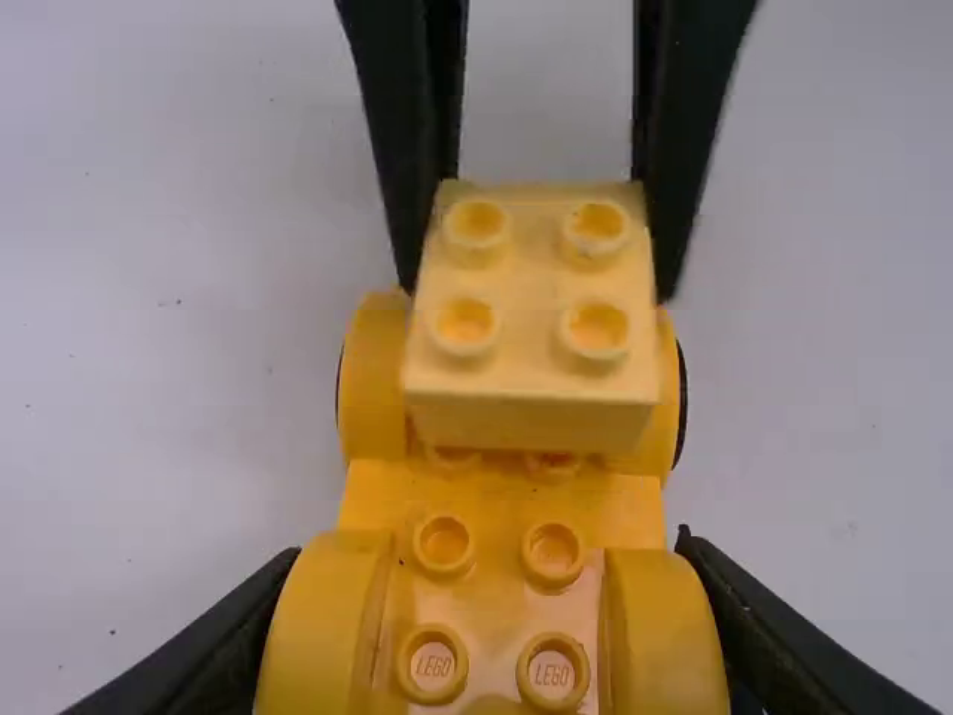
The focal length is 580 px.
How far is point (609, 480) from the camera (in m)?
0.093
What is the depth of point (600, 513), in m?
0.090
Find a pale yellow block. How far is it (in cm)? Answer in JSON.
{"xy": [530, 358], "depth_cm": 7.4}
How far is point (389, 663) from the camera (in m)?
0.078
